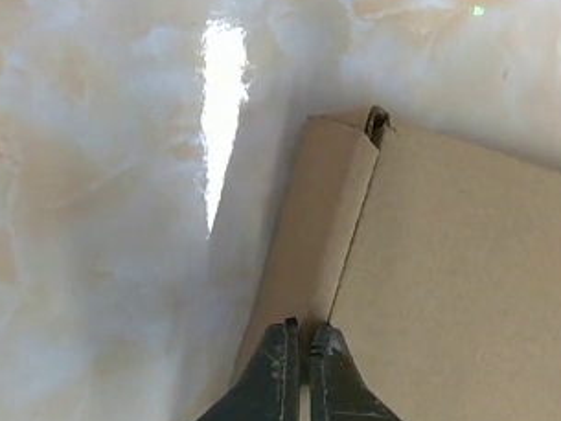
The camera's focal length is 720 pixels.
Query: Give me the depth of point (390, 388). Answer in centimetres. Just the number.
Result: 16.1
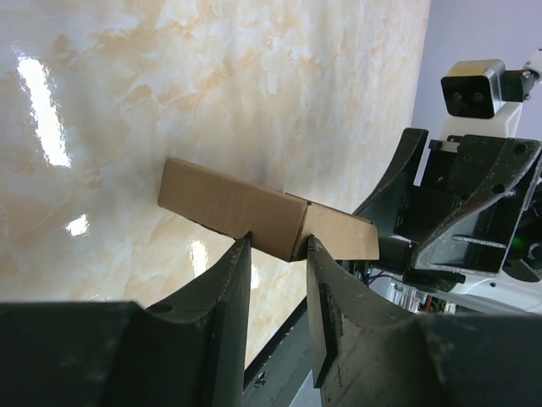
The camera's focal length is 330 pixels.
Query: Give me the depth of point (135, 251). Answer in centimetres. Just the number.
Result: 16.8
